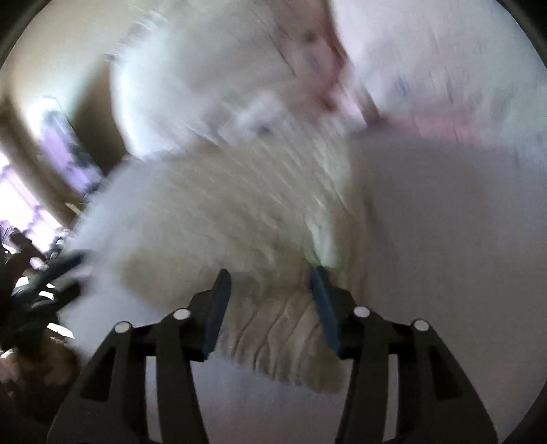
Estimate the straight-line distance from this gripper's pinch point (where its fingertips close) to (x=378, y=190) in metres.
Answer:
0.14

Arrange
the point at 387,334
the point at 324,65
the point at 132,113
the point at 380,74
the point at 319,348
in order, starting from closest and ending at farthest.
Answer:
1. the point at 387,334
2. the point at 319,348
3. the point at 380,74
4. the point at 324,65
5. the point at 132,113

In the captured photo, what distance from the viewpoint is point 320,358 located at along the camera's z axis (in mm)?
110

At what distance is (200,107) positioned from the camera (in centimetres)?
28.7

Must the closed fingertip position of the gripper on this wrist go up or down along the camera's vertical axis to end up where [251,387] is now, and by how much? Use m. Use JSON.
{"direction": "down", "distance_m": 0.079}

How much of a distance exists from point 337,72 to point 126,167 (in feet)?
1.85

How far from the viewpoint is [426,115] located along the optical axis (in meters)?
0.20

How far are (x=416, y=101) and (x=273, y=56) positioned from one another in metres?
0.20

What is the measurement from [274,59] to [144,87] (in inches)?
9.76

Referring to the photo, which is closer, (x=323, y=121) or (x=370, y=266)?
(x=370, y=266)

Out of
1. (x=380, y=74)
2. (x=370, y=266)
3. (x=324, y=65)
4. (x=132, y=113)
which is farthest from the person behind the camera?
(x=132, y=113)

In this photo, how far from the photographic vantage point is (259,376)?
11.7 centimetres

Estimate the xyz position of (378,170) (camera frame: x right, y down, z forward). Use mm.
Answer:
(113, -56, 199)

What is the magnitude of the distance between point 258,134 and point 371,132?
0.545 feet

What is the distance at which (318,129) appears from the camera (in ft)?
0.86

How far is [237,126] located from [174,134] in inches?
5.29

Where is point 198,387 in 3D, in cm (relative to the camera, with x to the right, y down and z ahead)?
(-5.8, 12.8, 11.9)

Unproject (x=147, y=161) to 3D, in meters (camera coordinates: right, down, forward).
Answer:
(-0.292, -0.145, 0.417)

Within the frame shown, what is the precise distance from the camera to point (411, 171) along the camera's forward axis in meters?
0.19

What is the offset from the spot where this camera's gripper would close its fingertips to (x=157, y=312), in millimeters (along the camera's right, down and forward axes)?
(-114, 51, 41)

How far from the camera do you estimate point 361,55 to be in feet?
0.59

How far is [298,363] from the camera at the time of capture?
0.11 metres

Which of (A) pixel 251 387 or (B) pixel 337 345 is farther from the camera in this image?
(A) pixel 251 387

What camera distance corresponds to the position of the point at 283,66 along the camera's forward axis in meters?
0.23

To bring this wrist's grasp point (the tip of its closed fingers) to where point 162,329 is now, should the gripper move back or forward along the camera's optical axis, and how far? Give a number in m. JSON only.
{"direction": "back", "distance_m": 0.063}

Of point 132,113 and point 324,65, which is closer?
point 324,65

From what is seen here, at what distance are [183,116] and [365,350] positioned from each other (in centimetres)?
38.5
